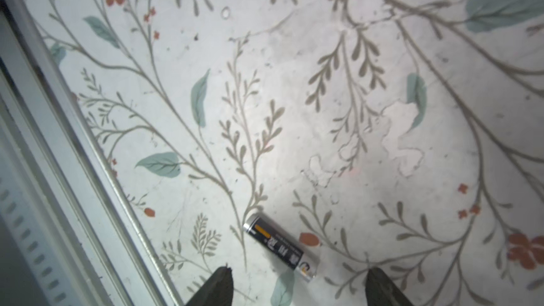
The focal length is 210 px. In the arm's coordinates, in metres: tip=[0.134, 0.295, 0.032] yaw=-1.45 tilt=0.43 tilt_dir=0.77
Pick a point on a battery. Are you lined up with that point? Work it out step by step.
Battery: at (261, 226)
Going straight down, the gripper lands at: (306, 257)
Error right in the image ~ -0.024 m
Error up in the image ~ 0.014 m
Image right, in the arm's axes = (cos(yaw), sin(yaw)) = (cos(-1.45), sin(-1.45)) = (0.121, -0.993)
Image up, in the arm's axes = (-sin(yaw), cos(yaw)) = (0.993, 0.121)
Move = error right * image right + error up * image up = -0.024 * (0.121, -0.993) + 0.014 * (0.993, 0.121) = (0.011, 0.026) m
Goal = tip + move = (0.134, 0.295) + (0.011, 0.026) = (0.145, 0.321) m
Distance to move = sqrt(0.011**2 + 0.026**2) = 0.028 m
Lined up (within 0.02 m)? 0.028 >= 0.02, so no
